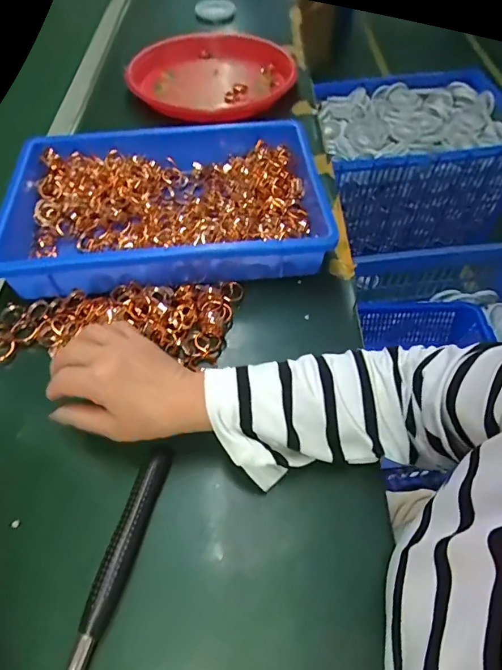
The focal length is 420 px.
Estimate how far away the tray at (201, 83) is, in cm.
69.0
